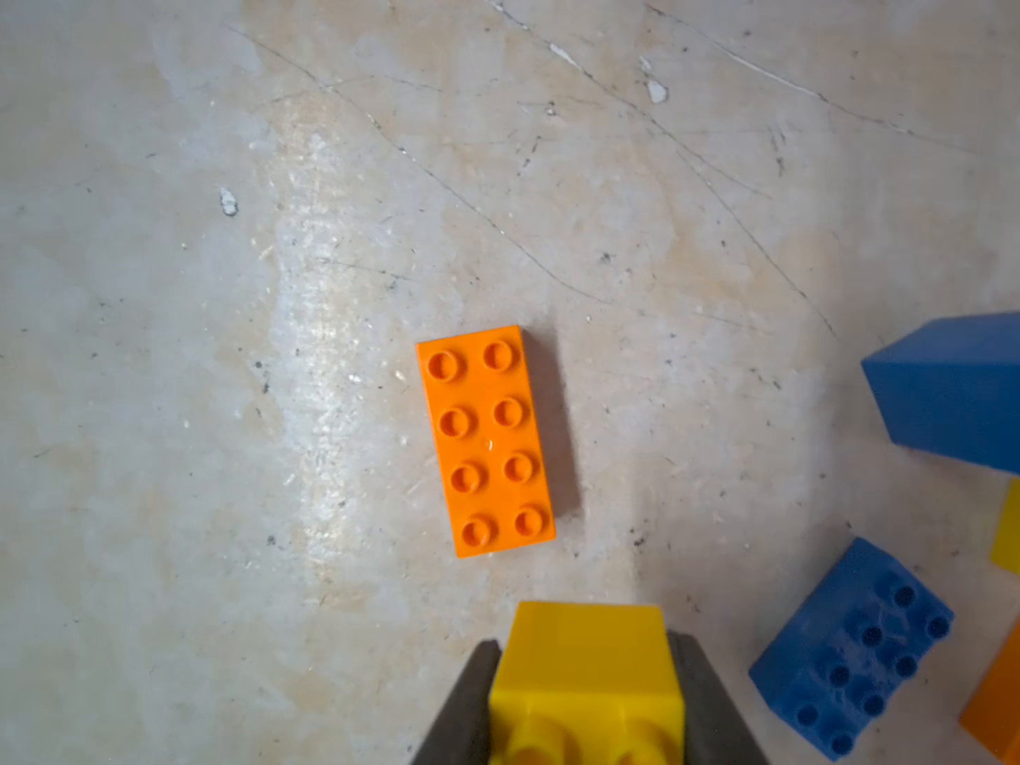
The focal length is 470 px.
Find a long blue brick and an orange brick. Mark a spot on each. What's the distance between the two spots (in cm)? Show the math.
Long blue brick: at (851, 646), depth ≈ 16.0 cm
Orange brick: at (475, 370), depth ≈ 14.3 cm
Offset across the image ≈ 15.2 cm
Depth offset = 16.0 - 14.3 = 1.7 cm
Straight-line distance = sqrt(offset across the image^2 + depth offset^2) = sqrt(15.2^2 + 1.7^2) = 15.3 cm
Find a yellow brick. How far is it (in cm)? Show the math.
Location: (586, 694)
Opposite edges: (490, 698), (683, 705)
Span in pixels = sqrt((683 - 490)^2 + (705 - 698)^2) = 193 px
Physical span ≈ 3.1 cm
Distance = focal length * physical span / span in pixels = 470 * 3.1 / 193 = 7.5 cm
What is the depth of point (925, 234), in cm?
16.8
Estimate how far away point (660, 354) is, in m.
0.166
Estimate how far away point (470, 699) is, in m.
0.076
